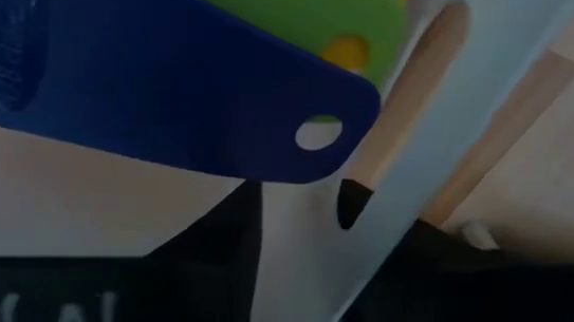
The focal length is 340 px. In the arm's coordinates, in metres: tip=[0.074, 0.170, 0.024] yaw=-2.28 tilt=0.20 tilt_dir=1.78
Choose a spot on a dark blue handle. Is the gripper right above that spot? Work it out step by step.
Dark blue handle: at (87, 57)
Spot straight below the gripper: (309, 133)
Gap right in the picture ≈ -0.038 m
Gap up in the picture ≈ 0.053 m
Picture right, in the arm's axes = (cos(yaw), sin(yaw)) = (cos(-2.28), sin(-2.28)) = (-0.651, -0.759)
Picture up, in the arm's axes = (-sin(yaw), cos(yaw)) = (0.759, -0.651)
Move = gap right * picture right + gap up * picture up = -0.038 * (-0.651, -0.759) + 0.053 * (0.759, -0.651) = (0.065, -0.006) m
New position = tip + move = (0.074, 0.170) + (0.065, -0.006) = (0.139, 0.164) m
Distance to move = sqrt(0.065^2 + (-0.006)^2) = 0.065 m
Lined up (within 0.02 m)? 0.065 >= 0.02, so no
